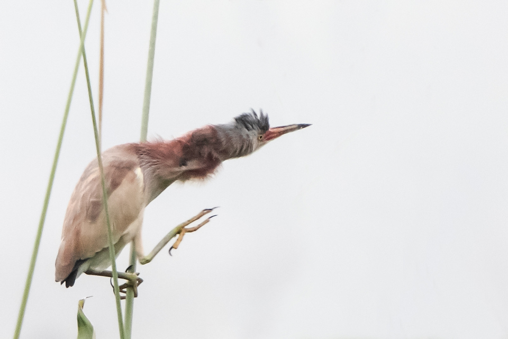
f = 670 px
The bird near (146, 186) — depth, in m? 0.698
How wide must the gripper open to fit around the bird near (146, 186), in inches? 4.7
